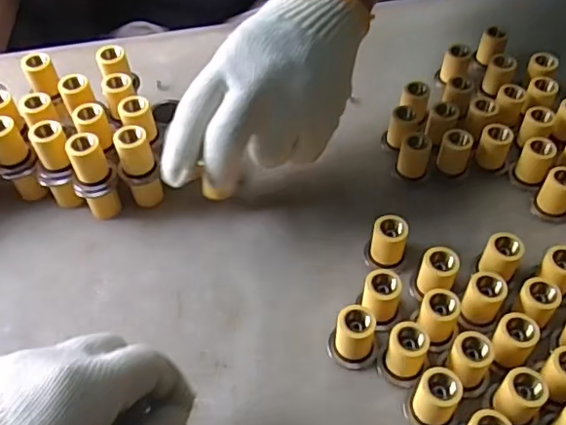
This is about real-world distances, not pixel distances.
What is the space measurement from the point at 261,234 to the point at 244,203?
0.031 m

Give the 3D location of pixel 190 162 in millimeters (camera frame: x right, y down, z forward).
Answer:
(-58, -32, 360)

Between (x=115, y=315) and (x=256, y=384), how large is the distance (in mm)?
103

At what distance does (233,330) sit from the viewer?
36.3 centimetres

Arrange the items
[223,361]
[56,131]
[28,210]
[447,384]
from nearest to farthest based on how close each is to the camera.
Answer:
[447,384], [223,361], [56,131], [28,210]

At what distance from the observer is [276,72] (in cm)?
34.9

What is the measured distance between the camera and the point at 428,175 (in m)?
0.444

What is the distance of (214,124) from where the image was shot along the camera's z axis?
0.349 meters

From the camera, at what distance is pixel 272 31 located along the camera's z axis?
1.179 ft

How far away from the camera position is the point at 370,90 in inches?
19.75

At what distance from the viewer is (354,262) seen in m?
0.394

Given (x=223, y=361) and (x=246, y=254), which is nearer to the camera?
(x=223, y=361)

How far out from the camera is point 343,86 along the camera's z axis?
1.255ft

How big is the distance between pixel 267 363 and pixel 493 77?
1.023 feet

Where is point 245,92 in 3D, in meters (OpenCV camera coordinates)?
(-0.023, -0.073, 0.346)

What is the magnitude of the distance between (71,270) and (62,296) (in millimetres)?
22

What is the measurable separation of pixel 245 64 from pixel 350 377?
7.85 inches

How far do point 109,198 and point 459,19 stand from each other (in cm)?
37.9

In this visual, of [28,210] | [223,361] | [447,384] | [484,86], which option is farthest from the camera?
[484,86]

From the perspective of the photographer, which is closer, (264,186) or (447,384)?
(447,384)

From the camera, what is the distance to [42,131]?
0.393 meters

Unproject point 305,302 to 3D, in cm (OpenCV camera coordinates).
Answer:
(1.5, 5.9, 37.5)
